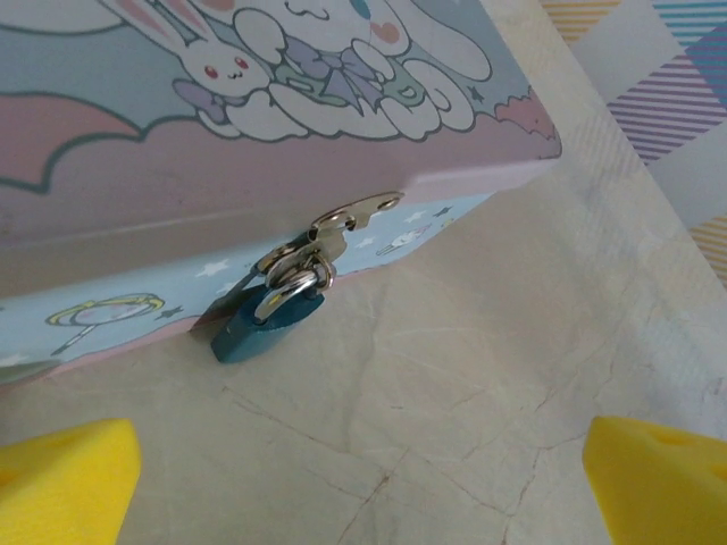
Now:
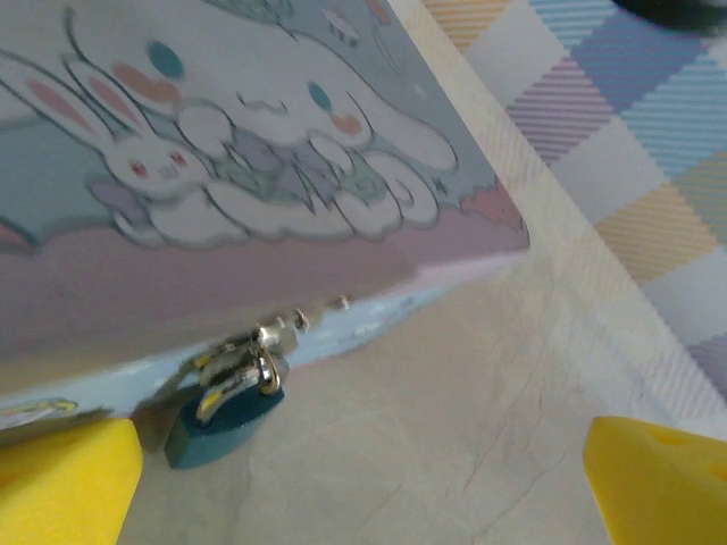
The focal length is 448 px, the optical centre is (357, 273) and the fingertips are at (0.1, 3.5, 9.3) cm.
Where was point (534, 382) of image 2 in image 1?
[607, 346]
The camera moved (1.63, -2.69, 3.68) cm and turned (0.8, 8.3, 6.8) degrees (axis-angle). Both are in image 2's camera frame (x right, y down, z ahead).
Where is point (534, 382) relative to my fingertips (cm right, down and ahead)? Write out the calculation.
Match in image 1: (607, 346)
Lens distortion: small
Without the rotation = (607, 346) rotated by (-0.8, -8.3, -6.8) degrees = (535, 323)
Disparity in y = 323 - 382 = -59 px
Pixels from centre = 323 - 273 = 50 px
Depth = (focal length * move down - pixels from centre * move ahead) / disparity = (448 * (-2.69) - 50 * 3.68) / (-59) = (-1205.12 - 184) / (-59) = -1389.12 / (-59) = 23.5 cm
Right of the camera = (x - centre x) * depth / focal length = (534 - 357) * 23.5 / 448 = 9.3 cm
Down from the camera = (y - centre y) * depth / focal length = (382 - 273) * 23.5 / 448 = 5.7 cm
Offset = (right, down, depth) - fingertips = (9.3, 5.7, 23.5) - (0.1, 3.5, 9.3) = (9.2, 2.2, 14.2) cm
Would the fingertips close on that exact spot? no
